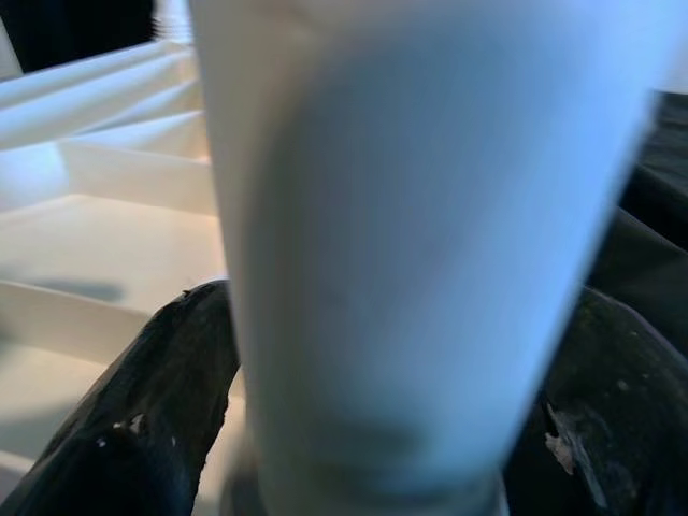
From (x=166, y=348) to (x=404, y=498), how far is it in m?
0.043

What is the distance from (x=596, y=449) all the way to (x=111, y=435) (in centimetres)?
6.9

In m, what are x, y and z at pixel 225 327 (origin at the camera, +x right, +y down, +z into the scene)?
(-0.021, 0.013, 0.077)

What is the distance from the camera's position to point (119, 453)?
56 millimetres

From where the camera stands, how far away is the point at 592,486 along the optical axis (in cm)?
6.4

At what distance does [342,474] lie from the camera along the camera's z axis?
6.4 centimetres

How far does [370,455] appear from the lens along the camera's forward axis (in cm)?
6.1

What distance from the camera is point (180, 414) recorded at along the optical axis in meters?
0.065

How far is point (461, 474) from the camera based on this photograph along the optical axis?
0.065 meters

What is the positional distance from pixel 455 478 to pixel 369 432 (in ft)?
0.056

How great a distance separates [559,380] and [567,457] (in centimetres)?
1.3

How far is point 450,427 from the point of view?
0.061 metres

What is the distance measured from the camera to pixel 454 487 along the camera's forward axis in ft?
0.214

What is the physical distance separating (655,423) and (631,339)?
1.2 centimetres

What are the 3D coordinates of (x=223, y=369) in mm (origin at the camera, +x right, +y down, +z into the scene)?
(-21, 21, 76)

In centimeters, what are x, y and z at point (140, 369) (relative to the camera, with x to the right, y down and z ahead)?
(-3.0, 1.7, 6.3)

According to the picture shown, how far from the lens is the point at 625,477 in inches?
2.39
